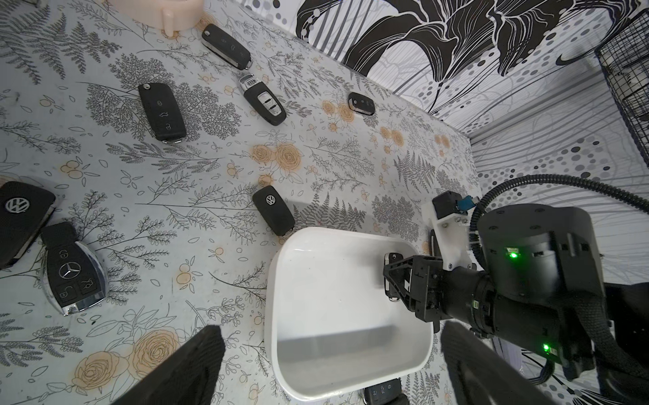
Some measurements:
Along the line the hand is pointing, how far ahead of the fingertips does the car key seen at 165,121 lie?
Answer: 21.1 cm
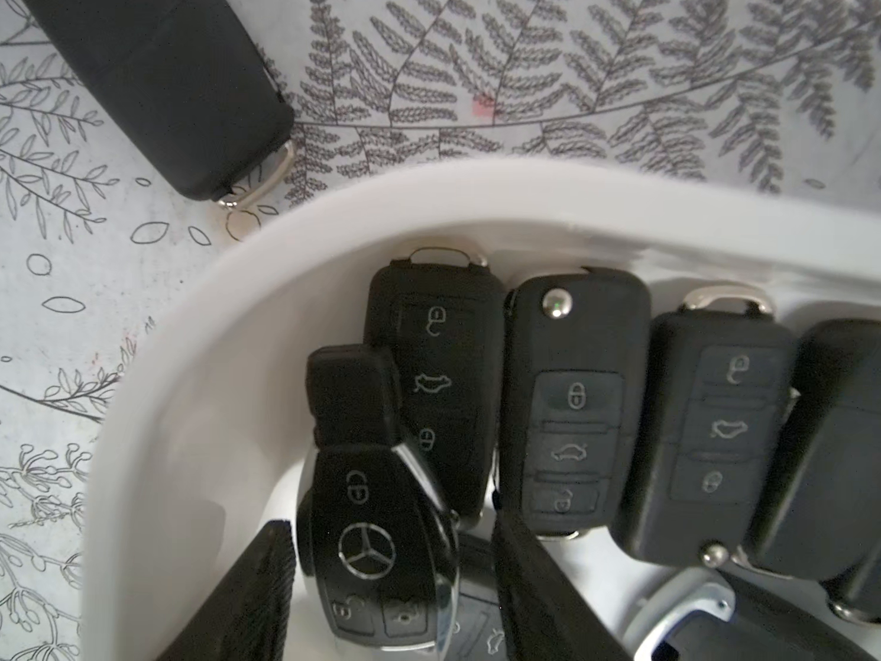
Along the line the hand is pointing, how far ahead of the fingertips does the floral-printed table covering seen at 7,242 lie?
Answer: 4.0 cm
